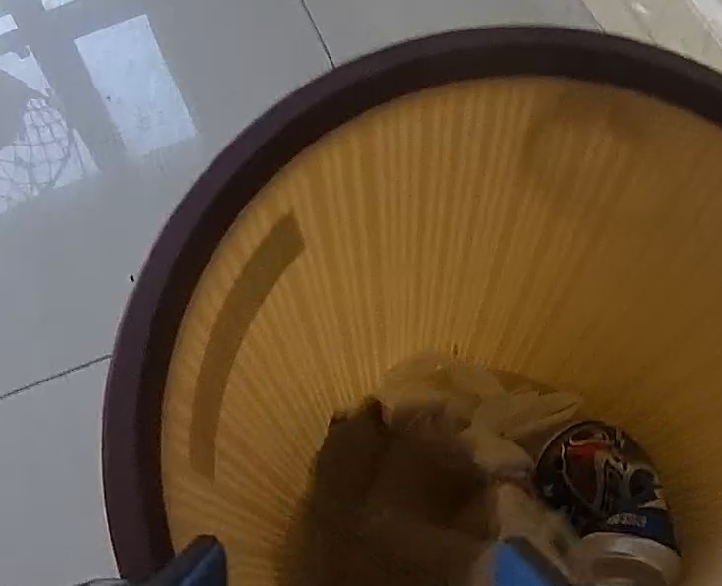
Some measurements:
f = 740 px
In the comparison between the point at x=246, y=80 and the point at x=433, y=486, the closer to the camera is the point at x=433, y=486.
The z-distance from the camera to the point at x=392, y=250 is 12.0in.
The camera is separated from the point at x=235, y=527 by 9.2in.
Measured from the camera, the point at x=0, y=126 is 21.9in away.
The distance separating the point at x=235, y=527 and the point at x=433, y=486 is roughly 5.6in.
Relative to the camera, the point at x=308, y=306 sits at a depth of 11.4in.
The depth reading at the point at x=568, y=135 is 9.9in.
